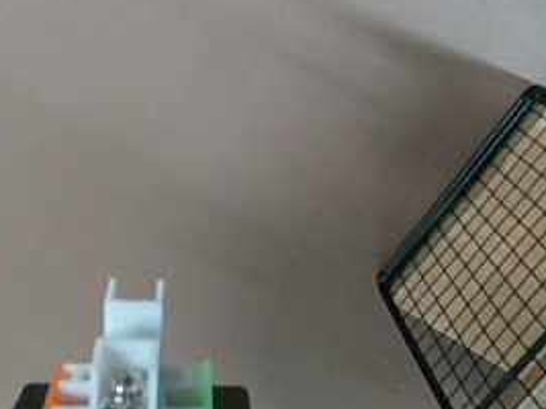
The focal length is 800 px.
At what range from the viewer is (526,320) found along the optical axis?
0.42 metres

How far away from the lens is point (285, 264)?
20.44 inches

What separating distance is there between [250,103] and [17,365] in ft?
0.78

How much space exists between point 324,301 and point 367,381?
7.0cm

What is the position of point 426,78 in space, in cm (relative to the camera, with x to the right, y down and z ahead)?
(9.0, -7.5, 48.2)

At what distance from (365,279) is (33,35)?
26.0 cm

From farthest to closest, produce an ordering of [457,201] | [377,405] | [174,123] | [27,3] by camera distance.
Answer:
[377,405]
[457,201]
[174,123]
[27,3]

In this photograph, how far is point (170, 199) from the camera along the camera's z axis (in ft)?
1.62

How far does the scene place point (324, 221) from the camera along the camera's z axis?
510 mm

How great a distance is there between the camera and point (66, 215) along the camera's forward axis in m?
0.49

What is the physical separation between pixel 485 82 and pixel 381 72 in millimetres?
64

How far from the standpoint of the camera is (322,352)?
54.7cm

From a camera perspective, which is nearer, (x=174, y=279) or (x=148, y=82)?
(x=148, y=82)

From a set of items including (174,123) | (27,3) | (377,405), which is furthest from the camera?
(377,405)

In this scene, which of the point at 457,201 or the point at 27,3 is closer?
the point at 27,3

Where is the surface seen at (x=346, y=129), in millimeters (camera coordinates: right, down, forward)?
(44, -46, 489)

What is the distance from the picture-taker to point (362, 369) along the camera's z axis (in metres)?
0.56

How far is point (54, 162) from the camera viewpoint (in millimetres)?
475

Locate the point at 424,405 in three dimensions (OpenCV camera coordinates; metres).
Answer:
(0.103, 0.139, 0.572)

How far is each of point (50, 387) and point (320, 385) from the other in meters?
0.42

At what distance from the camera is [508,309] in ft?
1.41

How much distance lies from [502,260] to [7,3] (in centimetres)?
31.2

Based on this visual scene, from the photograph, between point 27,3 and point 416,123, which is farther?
point 416,123
